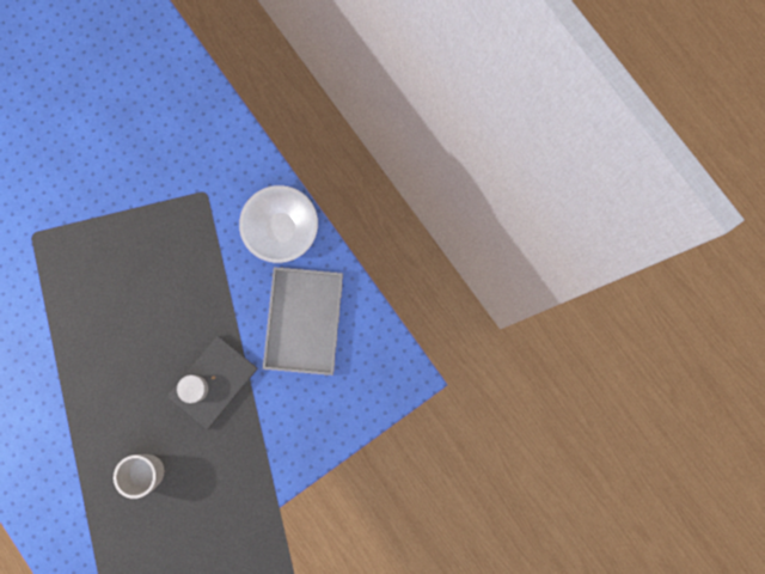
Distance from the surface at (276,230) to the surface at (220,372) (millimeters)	219 mm
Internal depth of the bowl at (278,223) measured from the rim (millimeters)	26 mm
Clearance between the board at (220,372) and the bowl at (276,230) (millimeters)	125 mm
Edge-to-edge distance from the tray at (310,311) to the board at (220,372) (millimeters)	8 mm
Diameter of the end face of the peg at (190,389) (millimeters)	37 mm
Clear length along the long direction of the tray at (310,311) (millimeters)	139 mm
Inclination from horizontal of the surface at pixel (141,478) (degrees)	1°
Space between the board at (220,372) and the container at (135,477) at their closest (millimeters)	74 mm
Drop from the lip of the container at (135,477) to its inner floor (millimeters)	49 mm
